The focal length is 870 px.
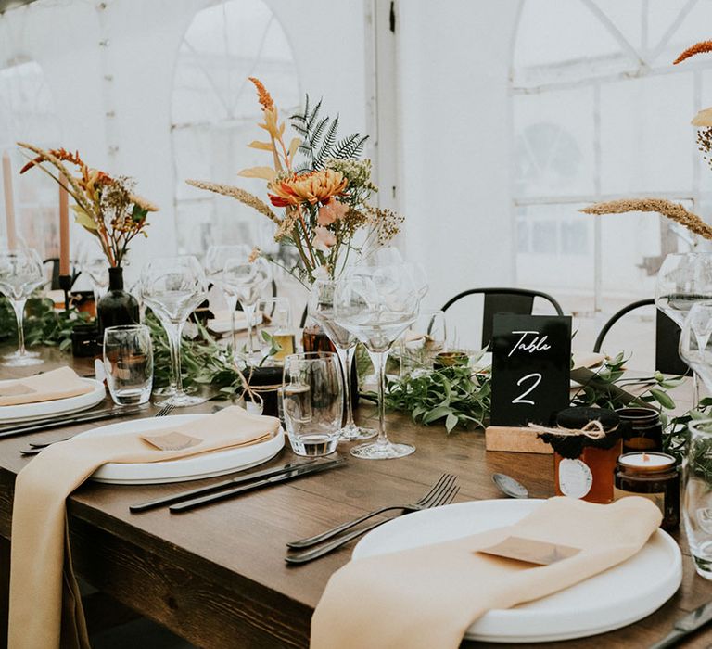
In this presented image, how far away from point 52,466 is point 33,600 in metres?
0.18

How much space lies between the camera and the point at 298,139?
5.52 ft

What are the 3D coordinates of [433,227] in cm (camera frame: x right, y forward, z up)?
(44, 498, 56)

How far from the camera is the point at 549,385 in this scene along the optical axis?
52.2 inches

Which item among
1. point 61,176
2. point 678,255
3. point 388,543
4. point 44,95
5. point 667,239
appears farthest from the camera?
point 44,95

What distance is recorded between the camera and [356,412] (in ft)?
5.42

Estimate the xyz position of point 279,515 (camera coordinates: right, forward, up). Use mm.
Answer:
(-94, 1064, -235)

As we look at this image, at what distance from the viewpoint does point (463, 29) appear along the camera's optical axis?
4633 millimetres

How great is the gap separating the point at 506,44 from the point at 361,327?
3.58m

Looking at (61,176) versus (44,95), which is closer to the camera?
(61,176)

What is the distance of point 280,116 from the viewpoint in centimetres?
547

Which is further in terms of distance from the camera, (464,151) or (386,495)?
(464,151)

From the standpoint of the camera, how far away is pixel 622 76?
4.21 metres

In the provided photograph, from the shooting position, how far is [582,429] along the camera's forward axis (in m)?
1.02

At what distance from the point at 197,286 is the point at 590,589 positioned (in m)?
1.25

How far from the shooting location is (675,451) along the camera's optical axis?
47.3 inches

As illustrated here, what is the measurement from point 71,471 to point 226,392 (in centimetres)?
64

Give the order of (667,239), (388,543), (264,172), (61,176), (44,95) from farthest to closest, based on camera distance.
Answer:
(44,95)
(667,239)
(61,176)
(264,172)
(388,543)

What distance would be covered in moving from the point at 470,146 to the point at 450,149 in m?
0.13

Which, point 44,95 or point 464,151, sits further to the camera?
point 44,95

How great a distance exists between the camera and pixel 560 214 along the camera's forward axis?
4539 mm

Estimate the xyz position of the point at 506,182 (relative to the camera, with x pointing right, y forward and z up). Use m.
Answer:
(0.81, 4.64, 0.76)

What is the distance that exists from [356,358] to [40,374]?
778mm
